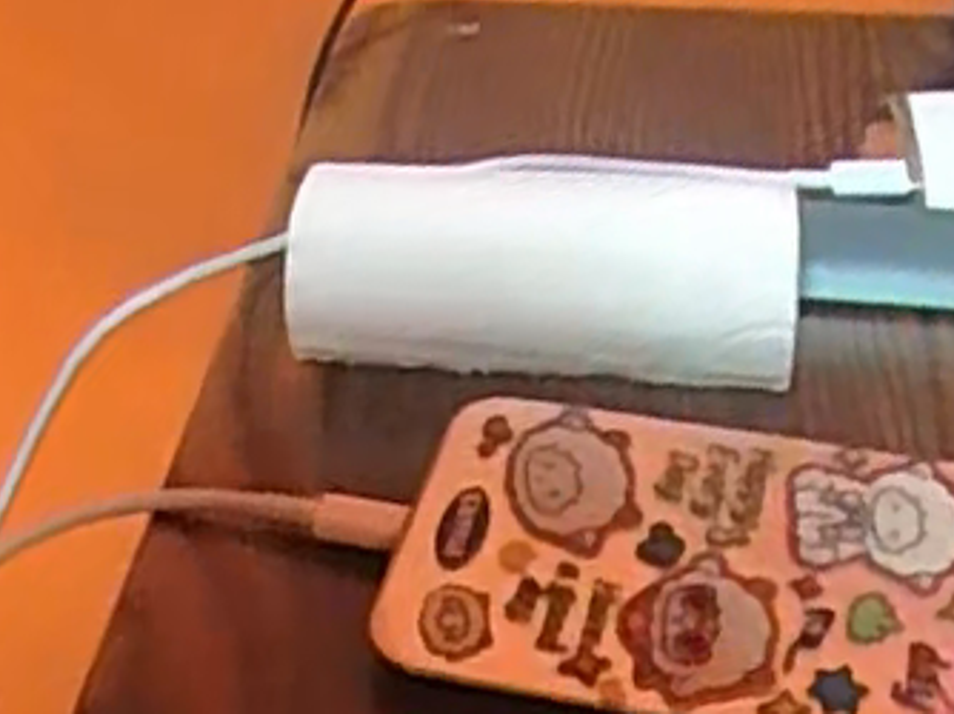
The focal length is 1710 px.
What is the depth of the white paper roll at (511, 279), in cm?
33.2
